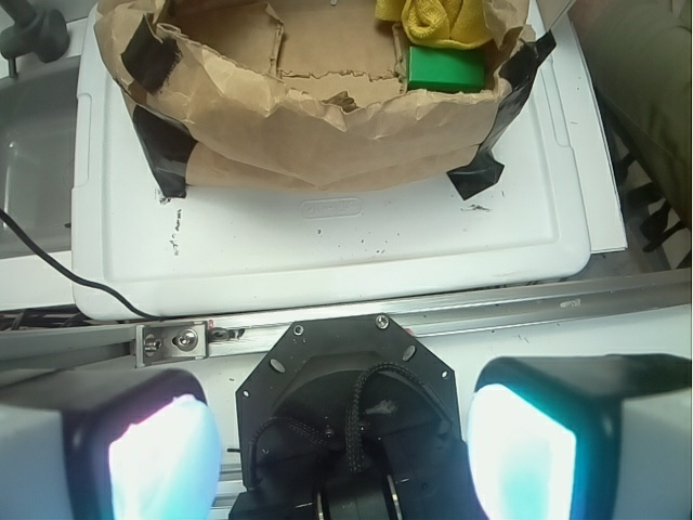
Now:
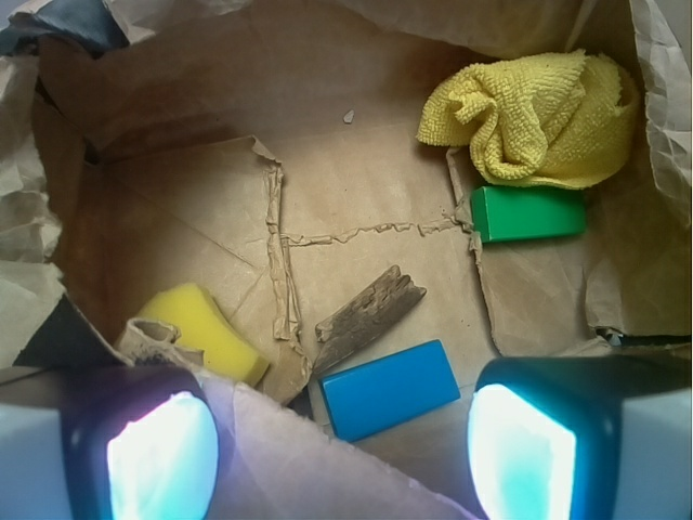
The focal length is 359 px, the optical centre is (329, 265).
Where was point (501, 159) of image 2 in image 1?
[418, 24]
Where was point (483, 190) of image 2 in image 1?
[410, 48]
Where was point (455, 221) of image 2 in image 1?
[394, 73]
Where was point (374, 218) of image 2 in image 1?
[340, 66]
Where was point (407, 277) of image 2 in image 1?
[351, 99]
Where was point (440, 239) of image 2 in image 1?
[382, 85]
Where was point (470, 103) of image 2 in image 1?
out of view
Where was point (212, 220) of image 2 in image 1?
[237, 55]
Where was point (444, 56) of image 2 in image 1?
out of view
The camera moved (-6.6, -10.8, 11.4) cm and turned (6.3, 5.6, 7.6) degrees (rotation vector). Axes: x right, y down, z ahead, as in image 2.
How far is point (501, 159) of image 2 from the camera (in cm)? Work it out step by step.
Same point in image 1: (418, 24)
Lens distortion: too large to triangulate
Depth by eye ≈ 17.4 cm
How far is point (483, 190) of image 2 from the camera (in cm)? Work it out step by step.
Same point in image 1: (410, 48)
Lens distortion: too large to triangulate
Depth by eye ≈ 18.7 cm
